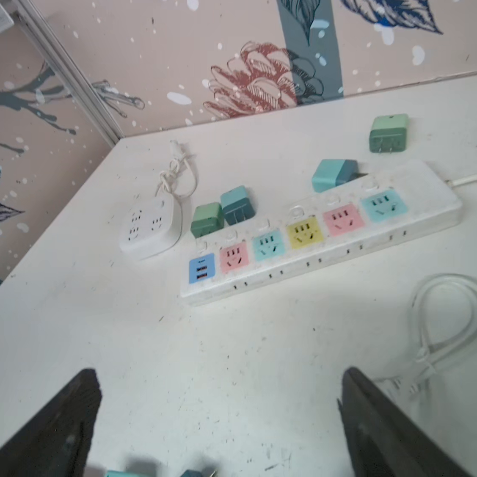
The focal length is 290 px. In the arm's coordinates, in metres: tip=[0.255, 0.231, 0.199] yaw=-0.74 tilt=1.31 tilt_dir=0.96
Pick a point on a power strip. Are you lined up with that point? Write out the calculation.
Power strip: pixel (433, 226)
Where the gripper would land if lowered vertically: (321, 469)
Offset right in the image ≈ 0.155 m
Offset up in the image ≈ 0.163 m
Image right, in the arm's axes = (cos(yaw), sin(yaw)) = (cos(-0.74), sin(-0.74)) = (0.738, -0.674)
Image up, in the arm's axes = (-sin(yaw), cos(yaw)) = (0.674, 0.738)
Move = offset right × image right + offset up × image up = 0.155 × (0.738, -0.674) + 0.163 × (0.674, 0.738) = (0.224, 0.016) m
Goal = tip + move = (0.255, 0.231) + (0.224, 0.016) = (0.479, 0.247) m
Length of the move = √(0.224² + 0.016²) = 0.225 m
Lined up (within 0.02 m)? 0.225 ≥ 0.02, so no
